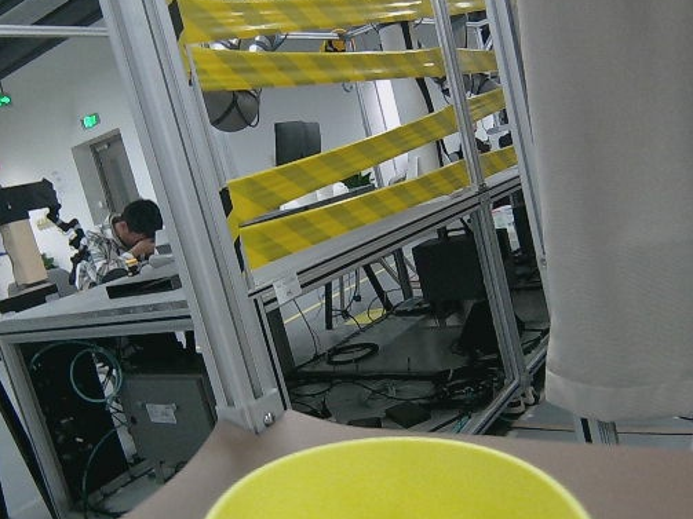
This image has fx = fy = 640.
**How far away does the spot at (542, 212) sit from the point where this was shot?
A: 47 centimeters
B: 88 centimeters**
B: 88 centimeters

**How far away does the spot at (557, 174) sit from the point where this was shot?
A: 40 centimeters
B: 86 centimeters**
B: 86 centimeters

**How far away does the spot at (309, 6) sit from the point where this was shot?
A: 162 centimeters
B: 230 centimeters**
A: 162 centimeters

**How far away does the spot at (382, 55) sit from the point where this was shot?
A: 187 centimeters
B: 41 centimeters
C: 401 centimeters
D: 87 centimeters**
A: 187 centimeters

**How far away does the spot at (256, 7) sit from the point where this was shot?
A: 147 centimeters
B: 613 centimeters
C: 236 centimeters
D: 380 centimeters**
A: 147 centimeters

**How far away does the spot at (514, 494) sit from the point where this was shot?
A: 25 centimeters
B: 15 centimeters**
B: 15 centimeters

